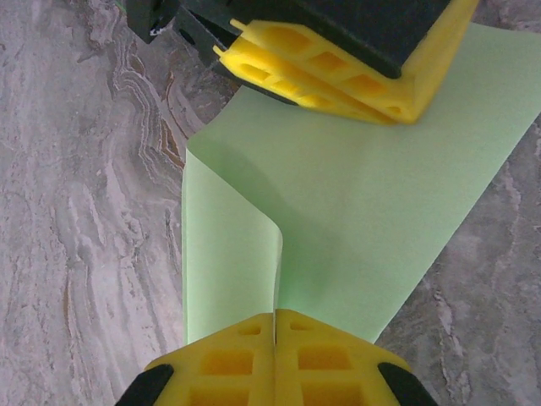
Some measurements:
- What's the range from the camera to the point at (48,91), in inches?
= 7
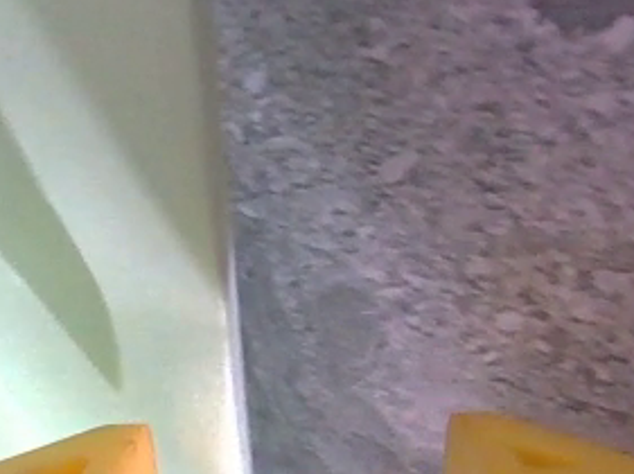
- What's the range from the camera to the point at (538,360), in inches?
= 4
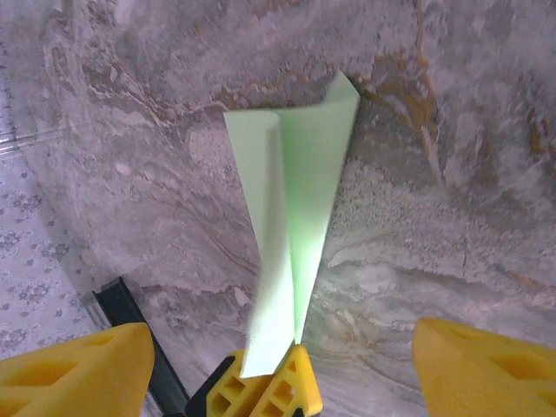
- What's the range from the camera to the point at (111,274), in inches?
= 22
